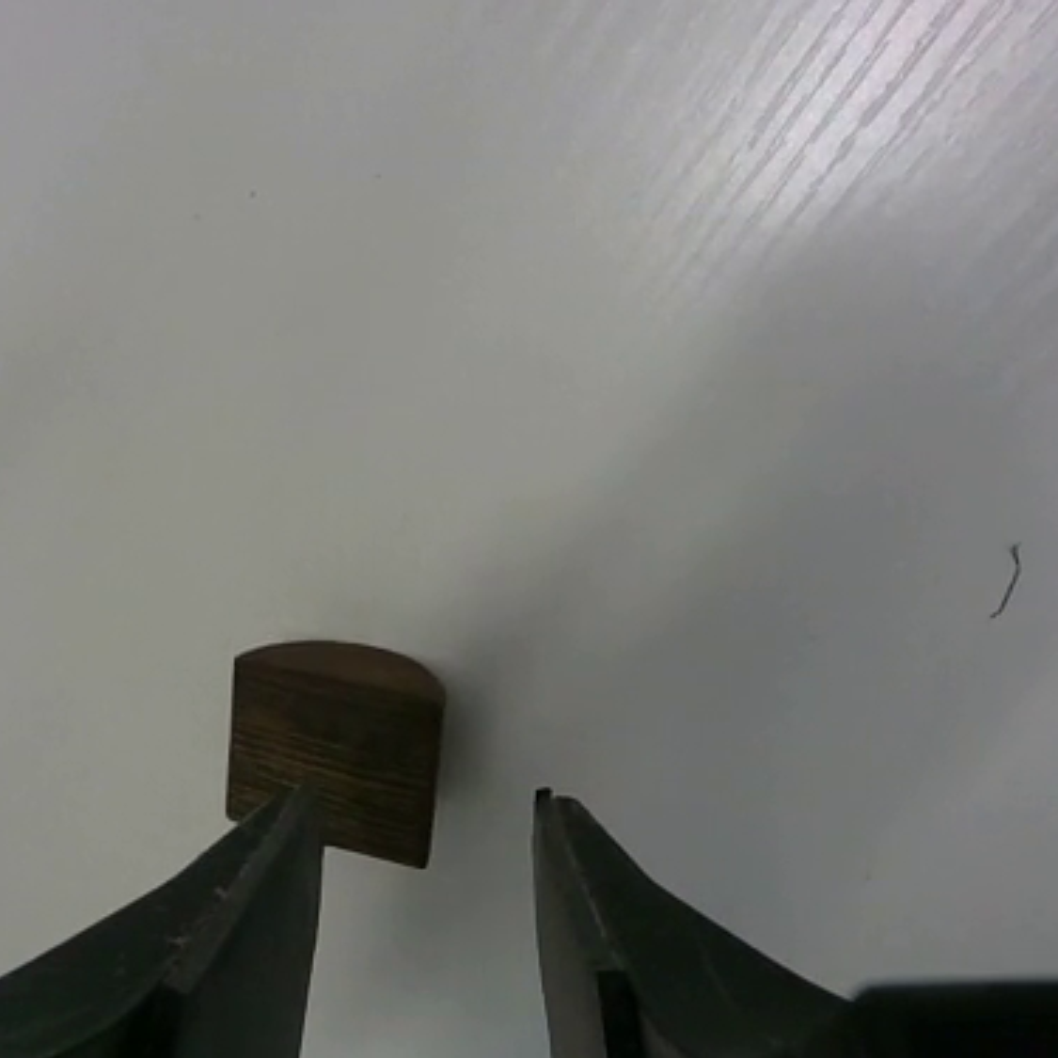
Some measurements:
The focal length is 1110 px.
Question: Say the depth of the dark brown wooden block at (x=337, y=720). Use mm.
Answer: 172 mm

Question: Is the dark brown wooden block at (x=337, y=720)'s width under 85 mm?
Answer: yep

